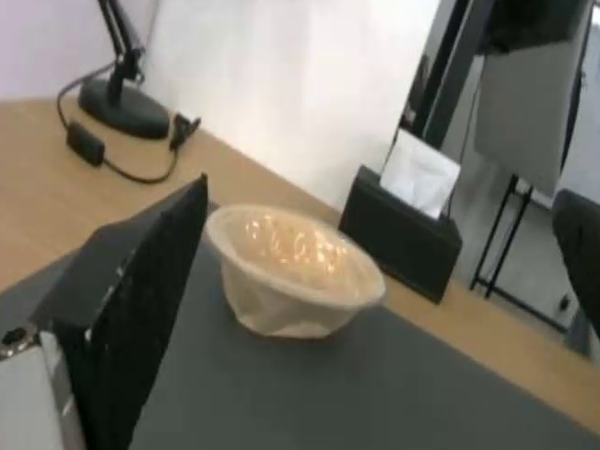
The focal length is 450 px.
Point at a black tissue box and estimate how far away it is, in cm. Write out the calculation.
Pixel: (417, 248)
Edges: (347, 202), (453, 267)
Size in pixels = sqrt((453 - 347)^2 + (267 - 202)^2) = 124 px
True size: about 19.3 cm
Depth = focal length * true size / size in pixels = 450 * 19.3 / 124 = 70.0 cm
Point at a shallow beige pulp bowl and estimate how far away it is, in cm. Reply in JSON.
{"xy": [300, 253], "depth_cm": 53.0}
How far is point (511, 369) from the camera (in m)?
0.68
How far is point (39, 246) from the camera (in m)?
0.41
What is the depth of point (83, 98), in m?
0.70
